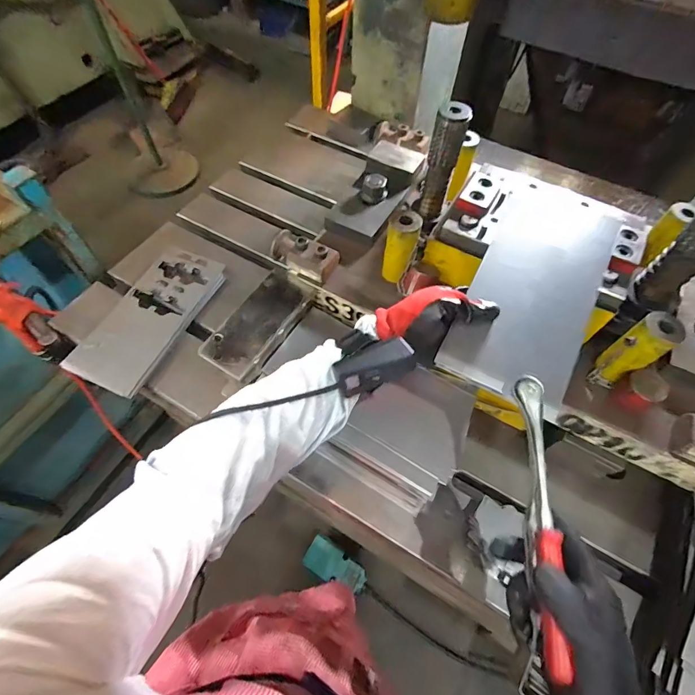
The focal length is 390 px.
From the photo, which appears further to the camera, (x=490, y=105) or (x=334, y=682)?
(x=490, y=105)

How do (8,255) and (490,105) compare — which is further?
(490,105)

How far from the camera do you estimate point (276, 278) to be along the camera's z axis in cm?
54.9

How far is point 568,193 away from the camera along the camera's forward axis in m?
0.532

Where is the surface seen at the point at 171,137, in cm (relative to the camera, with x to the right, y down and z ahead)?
(-105.6, -126.0, 233.7)

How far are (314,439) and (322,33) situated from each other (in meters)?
1.110

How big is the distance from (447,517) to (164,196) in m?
2.474

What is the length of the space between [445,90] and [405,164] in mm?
601

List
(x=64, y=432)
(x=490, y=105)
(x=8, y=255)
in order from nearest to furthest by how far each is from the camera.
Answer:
(x=8, y=255), (x=64, y=432), (x=490, y=105)

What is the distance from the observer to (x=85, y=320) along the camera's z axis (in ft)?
2.141

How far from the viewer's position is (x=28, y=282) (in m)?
0.883

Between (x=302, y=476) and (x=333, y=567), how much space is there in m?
0.780

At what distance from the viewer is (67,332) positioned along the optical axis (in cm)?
64.1

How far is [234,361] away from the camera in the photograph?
1.596ft

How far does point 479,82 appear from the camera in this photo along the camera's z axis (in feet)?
5.747

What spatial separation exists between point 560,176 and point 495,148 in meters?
0.252

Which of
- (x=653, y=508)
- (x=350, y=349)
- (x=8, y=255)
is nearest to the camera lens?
(x=350, y=349)

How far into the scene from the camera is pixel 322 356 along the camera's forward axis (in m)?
0.371

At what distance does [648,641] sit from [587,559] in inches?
10.57

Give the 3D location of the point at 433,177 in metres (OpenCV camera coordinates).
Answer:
(0.113, -0.223, 0.514)

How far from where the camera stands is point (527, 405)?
13.26 inches

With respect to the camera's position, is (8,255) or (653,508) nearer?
(653,508)

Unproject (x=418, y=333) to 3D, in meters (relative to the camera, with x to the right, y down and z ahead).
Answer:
(0.068, -0.013, 0.370)
